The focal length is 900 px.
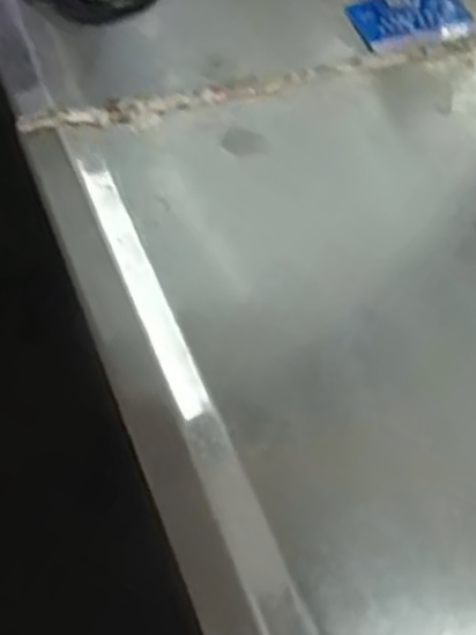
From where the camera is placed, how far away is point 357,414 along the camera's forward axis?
1.479 ft

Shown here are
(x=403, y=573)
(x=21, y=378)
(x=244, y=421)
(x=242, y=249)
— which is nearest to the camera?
(x=403, y=573)

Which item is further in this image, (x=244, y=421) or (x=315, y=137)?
(x=315, y=137)

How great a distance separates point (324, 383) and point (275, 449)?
4.9 cm

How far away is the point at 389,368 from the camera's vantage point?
0.471 meters

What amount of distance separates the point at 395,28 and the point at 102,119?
0.217 metres

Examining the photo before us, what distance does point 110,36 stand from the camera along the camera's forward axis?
61.7 cm

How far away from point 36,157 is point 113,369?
15.4 cm

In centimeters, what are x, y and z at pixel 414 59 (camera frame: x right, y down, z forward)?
(11.9, -17.3, 61.7)

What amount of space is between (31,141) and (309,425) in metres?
0.234

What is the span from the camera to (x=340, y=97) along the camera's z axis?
59.4 cm

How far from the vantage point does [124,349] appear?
1.451 feet

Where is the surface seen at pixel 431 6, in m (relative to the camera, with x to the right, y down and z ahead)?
(0.136, -0.217, 0.645)

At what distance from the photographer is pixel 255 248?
51.1 centimetres

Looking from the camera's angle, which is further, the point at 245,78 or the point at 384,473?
the point at 245,78

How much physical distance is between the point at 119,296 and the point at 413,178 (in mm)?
212

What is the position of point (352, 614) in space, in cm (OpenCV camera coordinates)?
(5.0, 13.0, 38.4)

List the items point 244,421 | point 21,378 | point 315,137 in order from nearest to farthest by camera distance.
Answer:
point 244,421 < point 315,137 < point 21,378

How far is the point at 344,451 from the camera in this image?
437 mm

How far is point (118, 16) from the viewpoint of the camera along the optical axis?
625 millimetres

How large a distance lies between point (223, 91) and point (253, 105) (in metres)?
0.021

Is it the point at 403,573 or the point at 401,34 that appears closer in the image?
the point at 403,573

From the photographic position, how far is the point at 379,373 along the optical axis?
0.469 m
